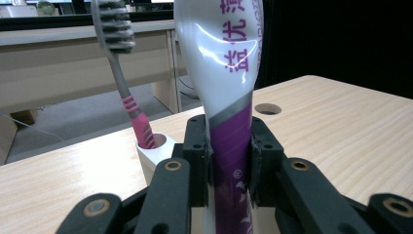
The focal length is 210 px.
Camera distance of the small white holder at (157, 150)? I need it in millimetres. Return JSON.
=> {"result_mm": 134}
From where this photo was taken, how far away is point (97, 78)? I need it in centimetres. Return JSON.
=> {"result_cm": 134.2}
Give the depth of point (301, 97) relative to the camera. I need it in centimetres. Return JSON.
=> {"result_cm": 44.0}
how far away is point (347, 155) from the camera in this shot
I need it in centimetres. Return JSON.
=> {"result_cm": 27.3}
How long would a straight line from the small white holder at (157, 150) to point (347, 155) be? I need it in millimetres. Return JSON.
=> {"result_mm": 257}
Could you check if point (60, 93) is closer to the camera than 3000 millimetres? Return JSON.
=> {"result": true}
